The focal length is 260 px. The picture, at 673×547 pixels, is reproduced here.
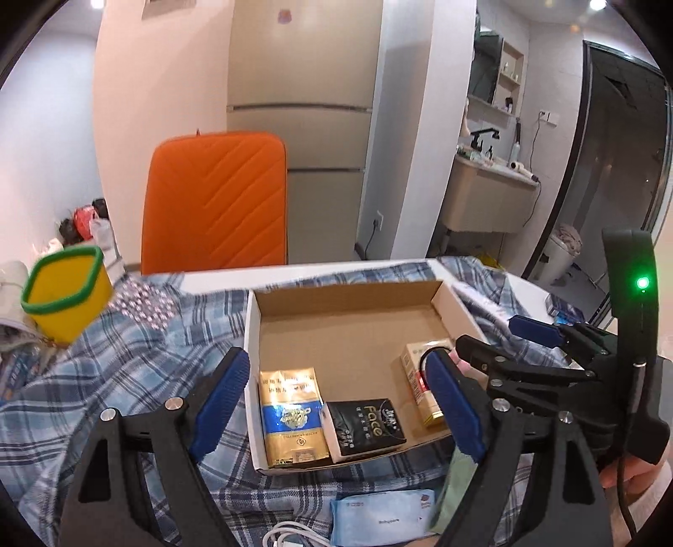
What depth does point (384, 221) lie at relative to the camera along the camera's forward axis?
1.368 meters

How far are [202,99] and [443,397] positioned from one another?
1.481 meters

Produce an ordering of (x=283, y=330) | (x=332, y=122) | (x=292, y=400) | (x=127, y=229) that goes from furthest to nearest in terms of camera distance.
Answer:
(x=127, y=229) > (x=332, y=122) > (x=283, y=330) > (x=292, y=400)

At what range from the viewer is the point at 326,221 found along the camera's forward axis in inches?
41.14

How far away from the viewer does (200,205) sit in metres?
0.478

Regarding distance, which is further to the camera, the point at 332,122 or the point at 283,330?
the point at 332,122

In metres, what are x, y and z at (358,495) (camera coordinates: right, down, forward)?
(0.017, 0.159, 0.142)

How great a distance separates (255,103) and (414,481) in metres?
0.972

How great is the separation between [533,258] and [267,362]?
2080mm

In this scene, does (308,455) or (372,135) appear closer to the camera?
(308,455)

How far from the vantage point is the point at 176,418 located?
0.063 metres

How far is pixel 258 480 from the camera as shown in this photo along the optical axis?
156mm

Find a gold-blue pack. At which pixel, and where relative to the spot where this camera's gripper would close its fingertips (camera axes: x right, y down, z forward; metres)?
[290,417], offset (-0.036, 0.076, 0.056)

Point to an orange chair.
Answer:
[215, 202]

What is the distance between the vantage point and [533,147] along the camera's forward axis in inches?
51.17

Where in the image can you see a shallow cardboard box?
(255,328)

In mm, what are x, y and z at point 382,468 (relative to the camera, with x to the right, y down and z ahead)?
(40, 160, 175)

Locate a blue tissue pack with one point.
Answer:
[383,518]

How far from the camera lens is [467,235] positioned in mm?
1949

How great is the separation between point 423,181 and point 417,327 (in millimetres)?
1011

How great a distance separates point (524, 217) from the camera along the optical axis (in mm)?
1423
